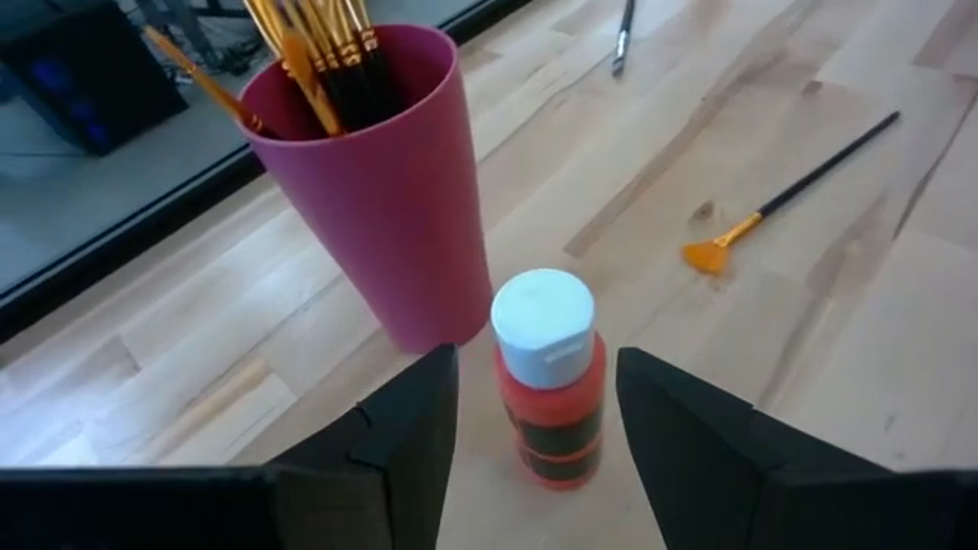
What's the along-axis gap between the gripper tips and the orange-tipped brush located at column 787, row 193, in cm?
About 17.5 centimetres.
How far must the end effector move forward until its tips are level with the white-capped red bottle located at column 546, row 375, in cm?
Roughly 1.7 centimetres.
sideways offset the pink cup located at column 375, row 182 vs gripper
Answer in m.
Probably 0.047 metres left.
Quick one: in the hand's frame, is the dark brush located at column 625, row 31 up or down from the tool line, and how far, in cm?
It's 11.0 centimetres up.
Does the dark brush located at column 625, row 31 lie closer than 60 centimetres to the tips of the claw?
yep
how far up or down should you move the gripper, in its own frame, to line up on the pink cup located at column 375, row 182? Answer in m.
You'd move 0.031 metres up.
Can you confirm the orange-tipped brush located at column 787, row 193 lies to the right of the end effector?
yep
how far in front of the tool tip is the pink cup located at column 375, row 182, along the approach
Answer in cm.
Still 5.9 centimetres.
